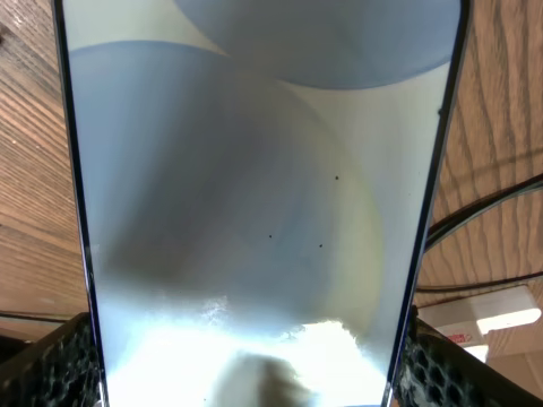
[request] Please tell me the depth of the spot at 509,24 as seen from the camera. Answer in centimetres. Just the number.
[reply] 13
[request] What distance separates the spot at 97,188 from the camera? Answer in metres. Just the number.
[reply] 0.08
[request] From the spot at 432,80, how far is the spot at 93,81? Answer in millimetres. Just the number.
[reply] 66
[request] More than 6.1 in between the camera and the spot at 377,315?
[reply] No
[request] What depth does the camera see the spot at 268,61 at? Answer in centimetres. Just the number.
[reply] 7
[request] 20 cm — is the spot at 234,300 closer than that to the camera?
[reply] Yes
